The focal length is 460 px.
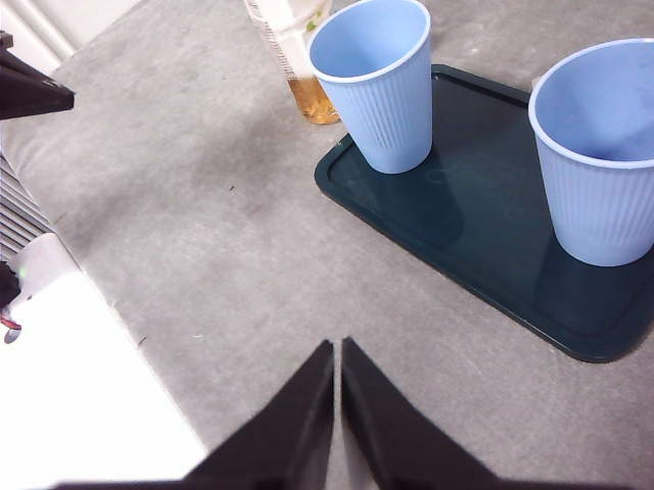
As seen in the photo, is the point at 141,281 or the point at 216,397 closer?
the point at 216,397

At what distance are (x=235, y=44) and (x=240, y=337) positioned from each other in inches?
15.42

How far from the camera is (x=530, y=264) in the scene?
294 millimetres

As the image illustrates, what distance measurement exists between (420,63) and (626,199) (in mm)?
144

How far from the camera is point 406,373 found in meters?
0.288

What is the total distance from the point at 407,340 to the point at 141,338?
0.214m

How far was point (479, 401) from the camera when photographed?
0.871 feet

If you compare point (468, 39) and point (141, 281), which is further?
point (468, 39)

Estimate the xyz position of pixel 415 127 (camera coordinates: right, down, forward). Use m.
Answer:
(0.057, -0.083, 0.329)

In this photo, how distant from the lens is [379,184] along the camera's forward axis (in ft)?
1.213

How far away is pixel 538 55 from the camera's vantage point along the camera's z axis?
1.288 feet

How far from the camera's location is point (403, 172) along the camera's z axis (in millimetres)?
366

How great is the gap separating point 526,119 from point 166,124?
38.1 centimetres

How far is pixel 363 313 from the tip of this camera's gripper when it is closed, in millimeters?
197

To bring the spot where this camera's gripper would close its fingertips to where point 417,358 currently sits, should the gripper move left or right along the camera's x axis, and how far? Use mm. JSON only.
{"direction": "right", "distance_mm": 51}

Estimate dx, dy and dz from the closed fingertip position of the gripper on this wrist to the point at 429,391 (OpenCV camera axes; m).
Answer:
(0.056, 0.059, 0.154)

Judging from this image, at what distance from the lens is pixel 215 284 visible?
0.375 m

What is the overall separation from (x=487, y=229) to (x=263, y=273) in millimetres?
173

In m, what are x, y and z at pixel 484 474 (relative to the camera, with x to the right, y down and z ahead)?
(0.022, 0.034, 0.068)

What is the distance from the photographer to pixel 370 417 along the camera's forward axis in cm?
8.2

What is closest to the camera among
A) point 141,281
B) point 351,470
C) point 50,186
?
point 351,470

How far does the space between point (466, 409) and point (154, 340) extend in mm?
239

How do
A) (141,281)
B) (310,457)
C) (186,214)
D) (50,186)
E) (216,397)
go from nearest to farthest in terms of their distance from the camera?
1. (310,457)
2. (216,397)
3. (141,281)
4. (186,214)
5. (50,186)

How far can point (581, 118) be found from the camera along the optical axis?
0.261 metres

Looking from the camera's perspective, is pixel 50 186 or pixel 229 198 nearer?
pixel 229 198

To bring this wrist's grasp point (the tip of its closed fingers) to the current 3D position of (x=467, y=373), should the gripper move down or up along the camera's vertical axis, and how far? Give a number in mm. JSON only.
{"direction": "down", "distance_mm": 48}

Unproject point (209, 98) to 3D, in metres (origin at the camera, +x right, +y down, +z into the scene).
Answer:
(-0.142, -0.164, 0.523)
